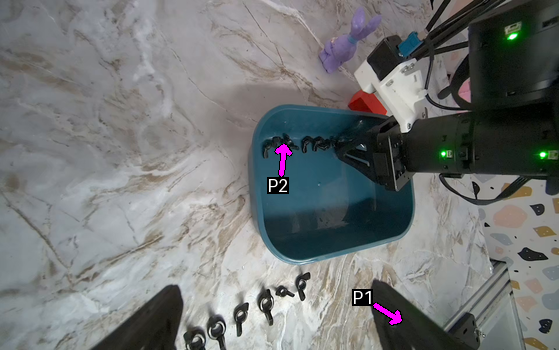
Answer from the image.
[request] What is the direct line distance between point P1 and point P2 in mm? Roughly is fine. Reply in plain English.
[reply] Close to 223 mm.
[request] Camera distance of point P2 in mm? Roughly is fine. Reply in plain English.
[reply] About 272 mm from the camera.
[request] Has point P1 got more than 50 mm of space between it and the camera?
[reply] yes
